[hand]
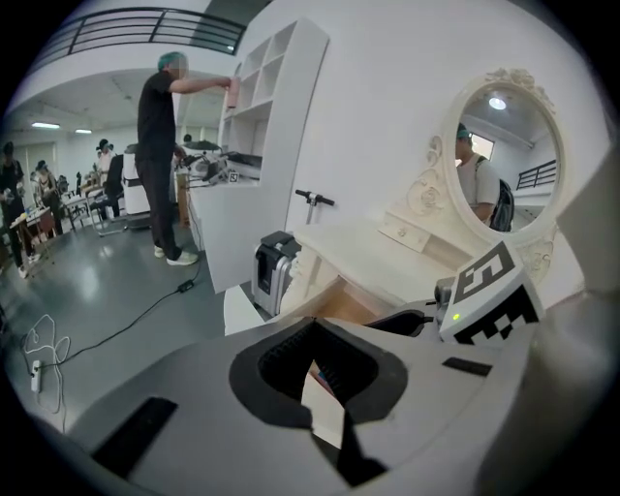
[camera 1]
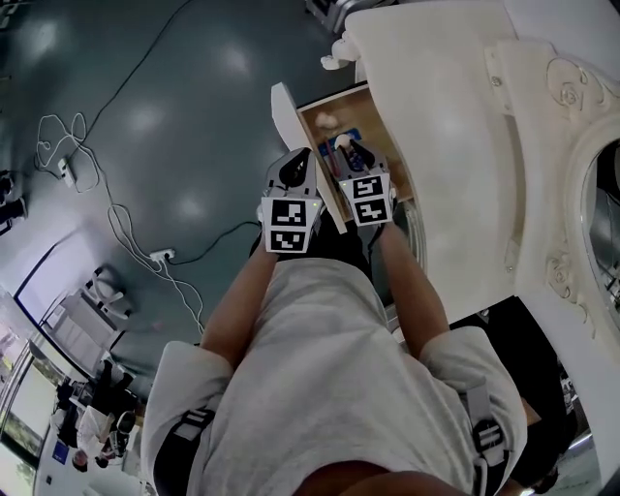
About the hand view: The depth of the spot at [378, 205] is 62 centimeters.
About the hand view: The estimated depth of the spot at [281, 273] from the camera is 61 centimeters.
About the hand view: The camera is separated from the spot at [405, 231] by 44 centimeters.
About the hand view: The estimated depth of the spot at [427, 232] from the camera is 39 centimeters.
